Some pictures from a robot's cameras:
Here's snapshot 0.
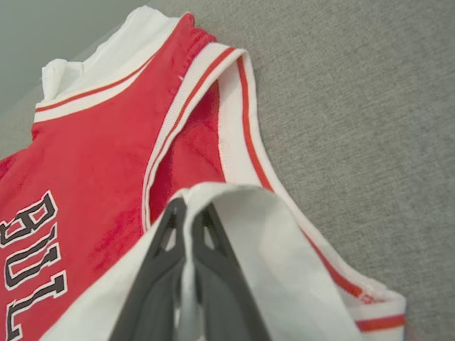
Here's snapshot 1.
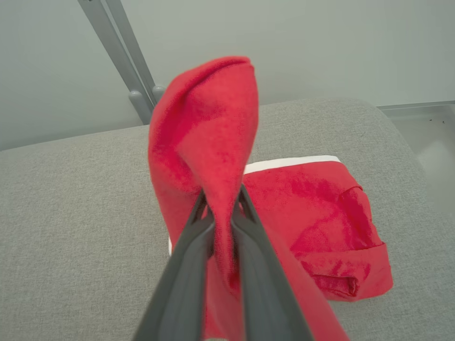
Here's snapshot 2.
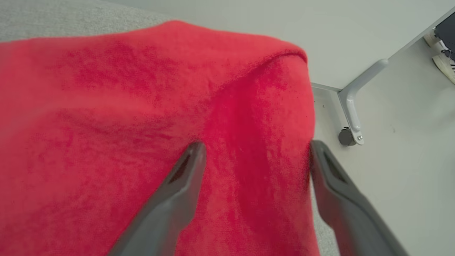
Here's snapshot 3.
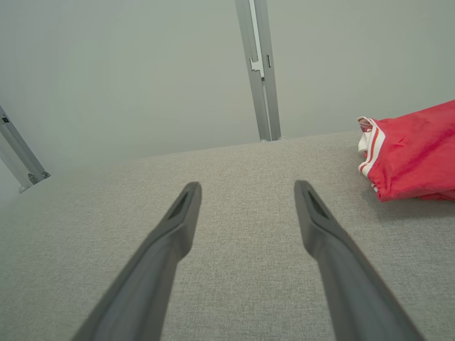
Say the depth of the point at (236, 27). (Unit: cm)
Roughly 64.8 centimetres
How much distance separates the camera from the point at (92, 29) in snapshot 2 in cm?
Roughly 23.3 centimetres
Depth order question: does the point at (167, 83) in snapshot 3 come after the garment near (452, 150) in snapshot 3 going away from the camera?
Yep
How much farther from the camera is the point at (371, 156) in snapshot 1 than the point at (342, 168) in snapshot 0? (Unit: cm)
20.1 centimetres
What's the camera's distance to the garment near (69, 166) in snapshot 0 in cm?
Roughly 21.9 centimetres
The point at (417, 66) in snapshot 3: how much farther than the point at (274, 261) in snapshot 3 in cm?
Roughly 36.5 centimetres
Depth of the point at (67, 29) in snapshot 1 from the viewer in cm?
Roughly 46.6 centimetres
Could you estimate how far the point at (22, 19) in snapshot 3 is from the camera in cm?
Roughly 71.1 centimetres
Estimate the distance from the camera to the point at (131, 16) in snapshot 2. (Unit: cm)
Roughly 26.7 centimetres
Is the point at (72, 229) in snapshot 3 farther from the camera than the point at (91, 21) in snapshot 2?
Yep
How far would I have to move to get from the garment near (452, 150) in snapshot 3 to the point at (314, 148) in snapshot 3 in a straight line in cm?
Roughly 20.4 centimetres
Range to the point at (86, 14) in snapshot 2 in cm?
Roughly 24.2 centimetres
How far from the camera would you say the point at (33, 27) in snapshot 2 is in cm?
Roughly 21.1 centimetres
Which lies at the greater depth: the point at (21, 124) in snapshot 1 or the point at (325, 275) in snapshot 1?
The point at (21, 124) in snapshot 1
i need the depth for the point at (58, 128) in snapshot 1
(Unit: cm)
Roughly 69.4 centimetres
